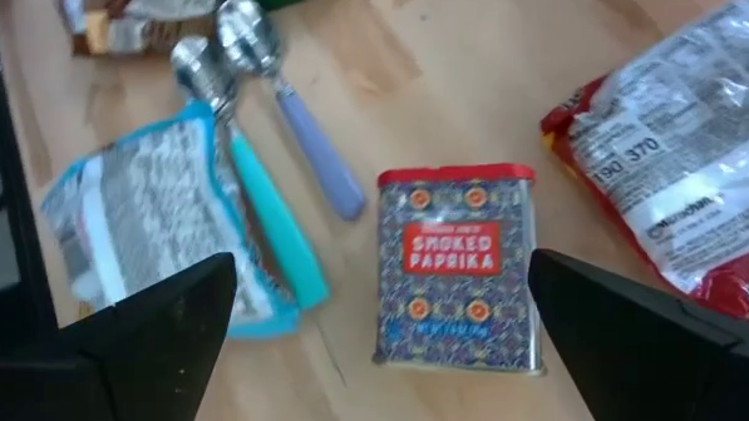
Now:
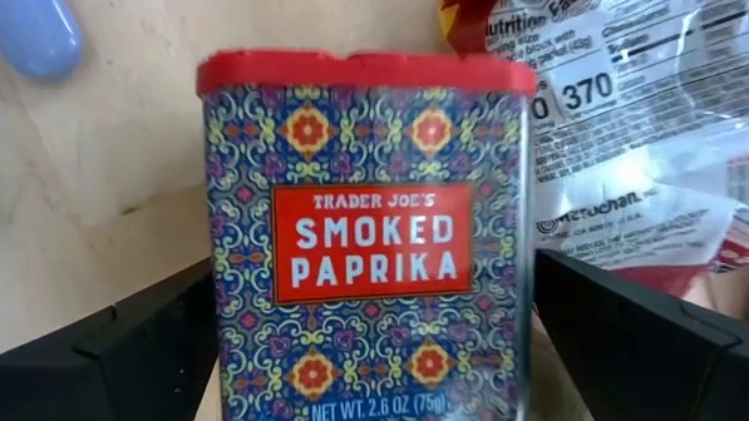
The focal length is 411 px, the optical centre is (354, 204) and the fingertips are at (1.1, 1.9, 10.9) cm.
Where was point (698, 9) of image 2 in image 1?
[692, 93]
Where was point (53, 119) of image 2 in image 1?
[353, 237]
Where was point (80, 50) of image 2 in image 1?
[363, 201]
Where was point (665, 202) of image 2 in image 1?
[734, 199]
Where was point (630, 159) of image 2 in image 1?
[692, 179]
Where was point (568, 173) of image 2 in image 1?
[651, 195]
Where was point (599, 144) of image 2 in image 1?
[664, 175]
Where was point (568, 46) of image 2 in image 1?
[620, 131]
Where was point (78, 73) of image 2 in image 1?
[362, 212]
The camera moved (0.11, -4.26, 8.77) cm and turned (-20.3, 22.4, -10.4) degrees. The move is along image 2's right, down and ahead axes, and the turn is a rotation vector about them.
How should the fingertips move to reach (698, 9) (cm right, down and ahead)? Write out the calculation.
Same point in image 1: (692, 93)
Lens distortion: small
With the camera's turn undone = (692, 93) rotated by (20.3, -22.4, 10.4) degrees = (529, 7)
Disparity in x = 529 − 698 = -169 px
Pixels from centre = 529 − 354 = 175 px
Depth = (focal length × move right − pixels from centre × move ahead) ÷ disparity = (411 × 0.11 − 175 × 8.77) ÷ (-169) = (45.21 − 1534.75) ÷ (-169) = -1489.54 ÷ (-169) = 8.8 cm
Right of the camera ≈ 7.5 cm
Down from the camera ≈ -4.2 cm
From the fingertips = (right, down, depth) − fingertips = (7.5, -4.2, 8.8) − (1.1, 1.9, 10.9) = (6.4, -6.1, -2.1) cm
Would the fingertips close on that exact spot? no
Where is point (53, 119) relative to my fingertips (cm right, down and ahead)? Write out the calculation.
Same point in image 1: (353, 237)
Lens distortion: small
With the camera's turn undone = (353, 237) rotated by (20.3, -22.4, 10.4) degrees = (187, 67)
Disparity in x = 187 − 53 = 134 px
Pixels from centre = 187 − 354 = -167 px
Depth = (focal length × move right − pixels from centre × move ahead) ÷ disparity = (411 × 0.11 − (-167) × 8.77) ÷ 134 = (45.21 − (-1464.59)) ÷ 134 = 1509.8 ÷ 134 = 11.3 cm
Right of the camera = (x − centre x) × depth ÷ focal length = (53 − 354) × 11.3 ÷ 411 = -8.3 cm
Down from the camera = (y − centre y) × depth ÷ focal length = (119 − 204) × 11.3 ÷ 411 = -2.3 cm
From the fingertips = (right, down, depth) − fingertips = (-8.3, -2.3, 11.3) − (1.1, 1.9, 10.9) = (-9.4, -4.2, 0.4) cm
Would the fingertips close on that exact spot? no
